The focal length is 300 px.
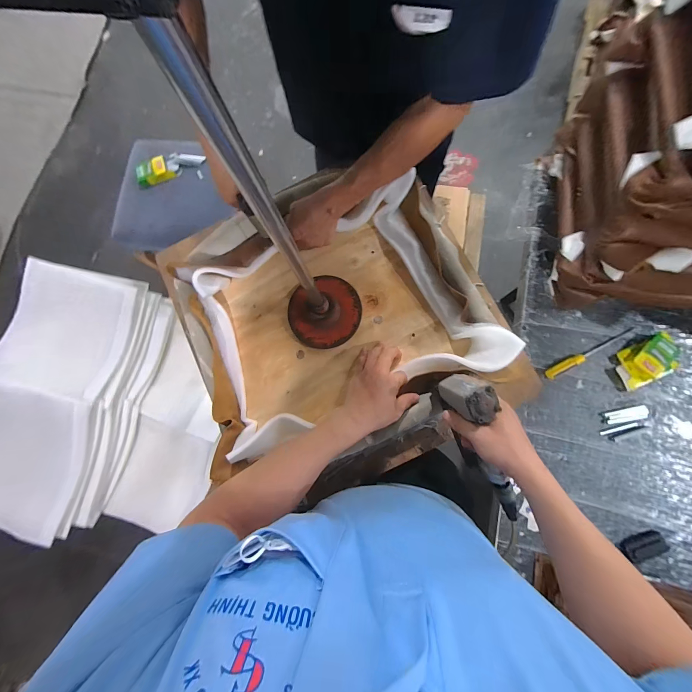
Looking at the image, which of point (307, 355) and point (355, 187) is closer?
point (355, 187)

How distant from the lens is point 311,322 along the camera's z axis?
0.578 m

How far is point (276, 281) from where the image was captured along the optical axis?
0.605 m

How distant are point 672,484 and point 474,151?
195.1cm

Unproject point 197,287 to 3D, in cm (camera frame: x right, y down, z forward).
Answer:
(-27.5, -10.8, 54.8)

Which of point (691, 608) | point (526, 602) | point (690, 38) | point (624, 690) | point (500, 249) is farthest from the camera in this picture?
point (500, 249)

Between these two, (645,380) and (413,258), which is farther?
(645,380)

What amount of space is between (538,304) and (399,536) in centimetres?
85.4

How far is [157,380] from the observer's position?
4.890 feet

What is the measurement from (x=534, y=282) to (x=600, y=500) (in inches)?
24.94

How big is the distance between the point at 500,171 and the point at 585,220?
1537 mm

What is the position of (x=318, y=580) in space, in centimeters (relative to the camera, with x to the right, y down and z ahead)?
(-2.1, 17.4, 22.0)

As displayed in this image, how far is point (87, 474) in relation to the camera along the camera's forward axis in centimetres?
130.2

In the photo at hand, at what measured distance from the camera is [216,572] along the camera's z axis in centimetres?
23.1

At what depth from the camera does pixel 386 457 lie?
59.0cm

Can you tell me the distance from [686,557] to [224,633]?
1181mm

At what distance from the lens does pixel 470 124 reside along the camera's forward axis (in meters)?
1.807

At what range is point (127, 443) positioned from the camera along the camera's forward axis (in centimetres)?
146.8

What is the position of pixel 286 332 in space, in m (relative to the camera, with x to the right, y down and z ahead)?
(-0.121, -0.027, 0.598)

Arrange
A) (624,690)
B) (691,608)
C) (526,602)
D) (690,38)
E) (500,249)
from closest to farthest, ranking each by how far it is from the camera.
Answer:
(624,690), (526,602), (690,38), (691,608), (500,249)

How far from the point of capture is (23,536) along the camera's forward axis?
1173 mm

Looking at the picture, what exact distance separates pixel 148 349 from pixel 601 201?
1794mm

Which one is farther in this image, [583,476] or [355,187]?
[583,476]
